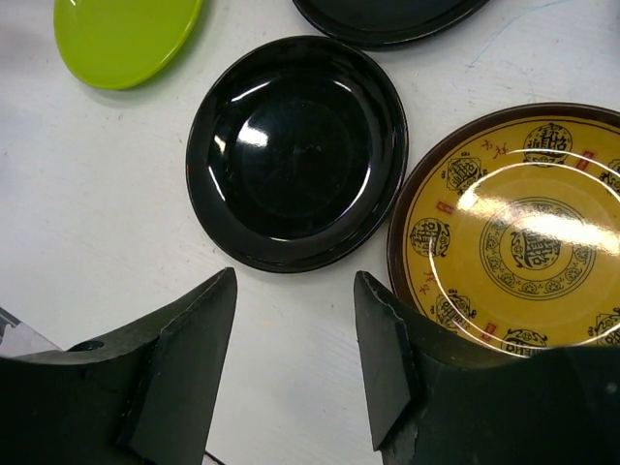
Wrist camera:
**Which way, and how far, should the hand shift sideways to be centered on the green plate at (114, 43)?**
Left 157 mm

**Please estimate how far the black plate at (297, 144) lies ahead of the gripper tips along its pointing axis.**
125 mm

**Depth of the green plate at (114, 43) from the viewer?**
310 mm

